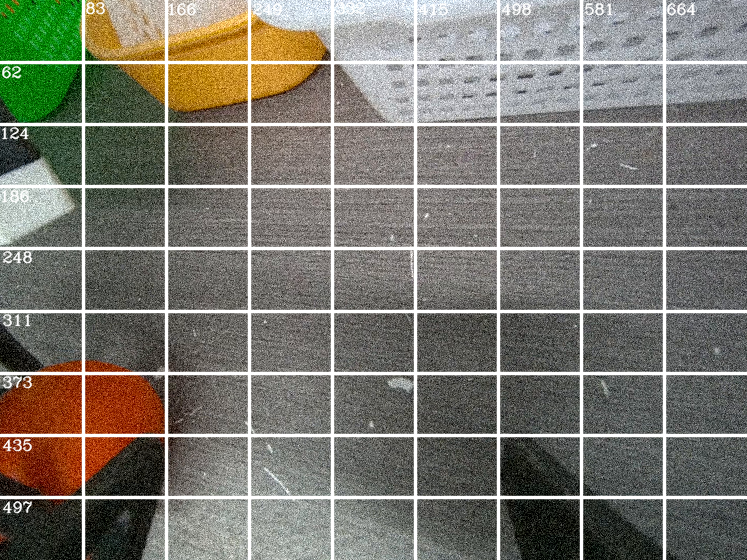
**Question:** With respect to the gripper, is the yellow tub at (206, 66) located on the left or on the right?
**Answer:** left

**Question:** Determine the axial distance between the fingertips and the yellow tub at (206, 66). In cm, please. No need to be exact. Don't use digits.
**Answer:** seventeen centimetres

